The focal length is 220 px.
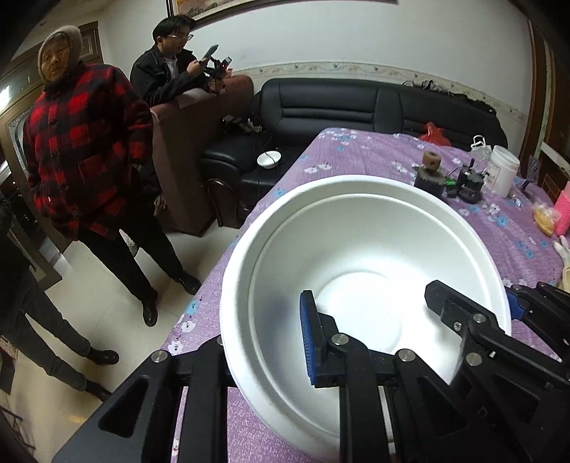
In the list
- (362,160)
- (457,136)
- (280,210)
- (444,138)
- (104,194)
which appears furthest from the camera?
(457,136)

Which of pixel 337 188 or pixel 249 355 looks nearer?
pixel 249 355

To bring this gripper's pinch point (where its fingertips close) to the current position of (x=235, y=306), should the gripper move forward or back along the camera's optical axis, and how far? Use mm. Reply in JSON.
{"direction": "back", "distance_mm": 50}

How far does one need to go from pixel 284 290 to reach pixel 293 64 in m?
1.777

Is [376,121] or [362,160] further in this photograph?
[376,121]

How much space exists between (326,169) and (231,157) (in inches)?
34.05

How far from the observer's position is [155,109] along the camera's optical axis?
2.603 ft

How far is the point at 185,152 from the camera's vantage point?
1.084 metres

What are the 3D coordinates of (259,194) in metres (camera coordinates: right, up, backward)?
(-0.139, 0.248, -1.189)

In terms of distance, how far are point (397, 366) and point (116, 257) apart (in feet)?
3.549

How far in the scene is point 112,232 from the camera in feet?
2.086

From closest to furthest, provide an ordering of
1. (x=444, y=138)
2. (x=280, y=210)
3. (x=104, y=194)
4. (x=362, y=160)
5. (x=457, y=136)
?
(x=280, y=210) < (x=362, y=160) < (x=104, y=194) < (x=444, y=138) < (x=457, y=136)

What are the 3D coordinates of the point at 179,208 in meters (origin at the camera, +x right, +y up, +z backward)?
(-0.673, 0.201, -1.283)

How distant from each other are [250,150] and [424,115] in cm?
113.4

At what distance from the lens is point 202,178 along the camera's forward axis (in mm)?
1283

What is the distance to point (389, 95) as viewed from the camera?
1048 millimetres

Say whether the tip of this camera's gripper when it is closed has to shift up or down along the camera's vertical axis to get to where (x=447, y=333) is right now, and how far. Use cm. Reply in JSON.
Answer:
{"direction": "down", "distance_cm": 2.6}

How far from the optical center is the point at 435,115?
983mm

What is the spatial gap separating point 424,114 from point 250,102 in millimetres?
1263

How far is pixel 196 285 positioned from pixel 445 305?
4.161 ft

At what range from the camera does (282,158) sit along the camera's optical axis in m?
1.237

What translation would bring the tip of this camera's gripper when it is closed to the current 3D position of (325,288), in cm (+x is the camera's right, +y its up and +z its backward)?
(2.8, 0.2, -1.1)

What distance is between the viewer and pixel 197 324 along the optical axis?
0.219 metres

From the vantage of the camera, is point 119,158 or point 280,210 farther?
point 119,158

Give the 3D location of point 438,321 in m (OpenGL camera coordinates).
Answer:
(0.103, -0.054, -0.113)

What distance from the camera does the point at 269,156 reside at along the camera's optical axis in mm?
1160

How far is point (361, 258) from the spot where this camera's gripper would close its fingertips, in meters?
0.061
